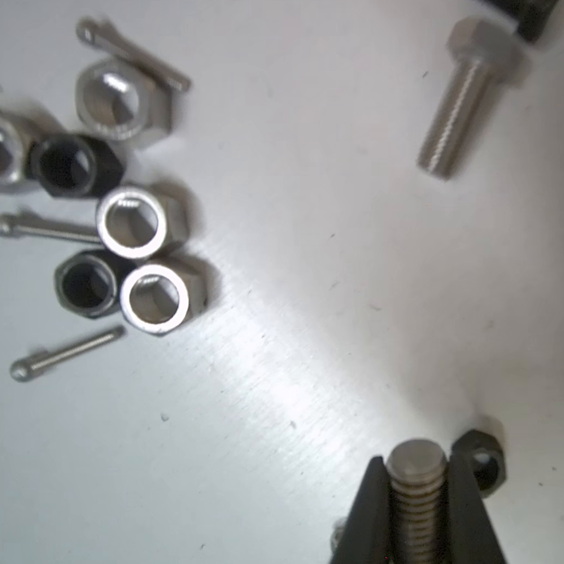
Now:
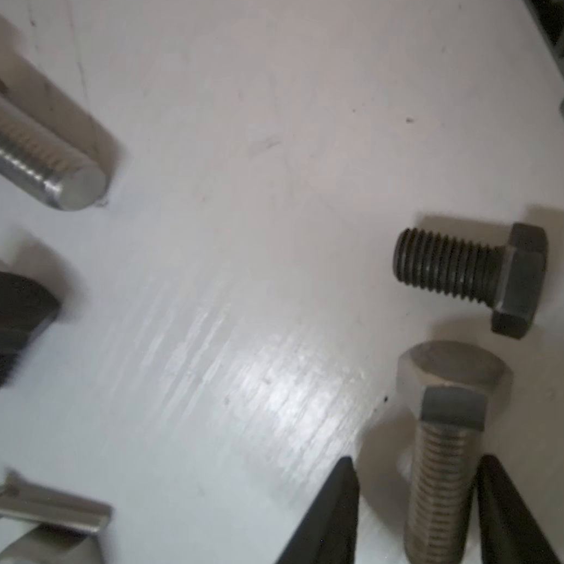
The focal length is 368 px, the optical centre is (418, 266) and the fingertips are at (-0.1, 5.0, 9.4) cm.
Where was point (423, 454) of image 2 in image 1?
[452, 85]
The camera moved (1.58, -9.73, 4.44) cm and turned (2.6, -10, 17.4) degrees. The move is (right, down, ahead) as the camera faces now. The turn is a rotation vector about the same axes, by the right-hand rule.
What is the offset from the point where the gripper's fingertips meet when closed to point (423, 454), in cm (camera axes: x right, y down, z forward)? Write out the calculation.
Match in image 1: (452, 85)
Lens distortion: small
Without the rotation = (452, 85) rotated by (-2.6, 10, -17.4) degrees = (462, 91)
Shift in y = 91 - 454 = -363 px
Pixels from centre = 91 - 266 = -175 px
Depth = (focal length * move down - pixels from centre * move ahead) / shift = (368 * (-9.73) - (-175) * 4.44) / (-363) = (-3580.64 - (-777)) / (-363) = -2803.64 / (-363) = 7.7 cm
Right of the camera ≈ 0.1 cm
Down from the camera ≈ 3.7 cm
From the fingertips = (right, down, depth) - fingertips = (0.1, 3.7, 7.7) - (-0.1, 5.0, 9.4) = (0.2, -1.3, -1.7) cm
If I closed now, would that point be between the fingertips? no
